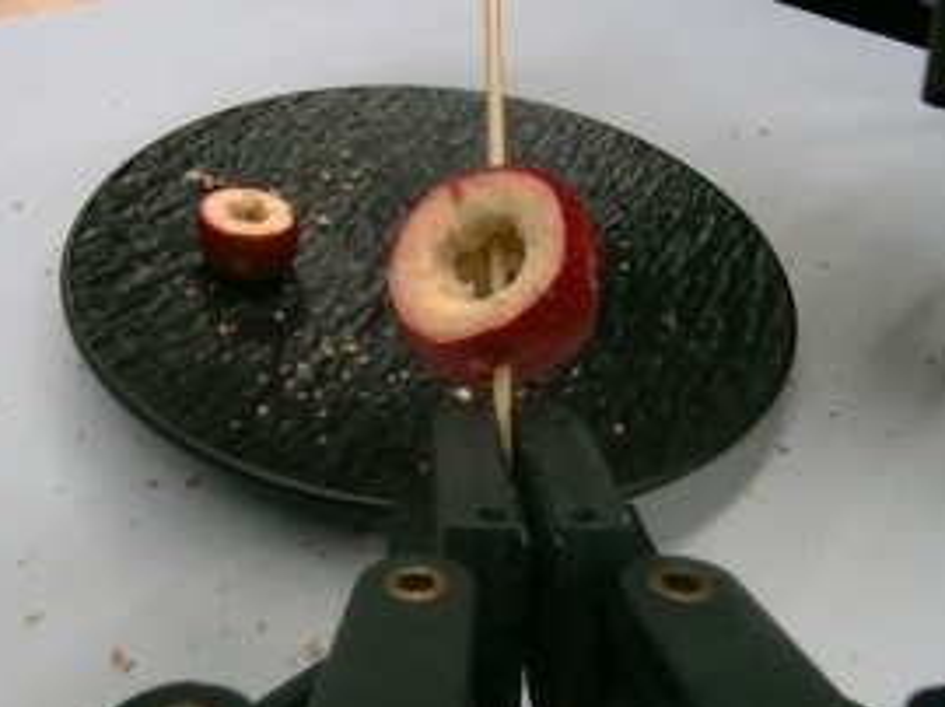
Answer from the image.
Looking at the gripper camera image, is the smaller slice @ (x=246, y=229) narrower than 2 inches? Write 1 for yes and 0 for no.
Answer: 1
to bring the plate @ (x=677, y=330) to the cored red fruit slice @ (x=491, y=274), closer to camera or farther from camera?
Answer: closer
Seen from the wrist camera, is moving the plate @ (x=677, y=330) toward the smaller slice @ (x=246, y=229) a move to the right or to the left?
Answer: left
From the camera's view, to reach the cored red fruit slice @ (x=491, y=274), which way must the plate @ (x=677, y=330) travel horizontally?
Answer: left
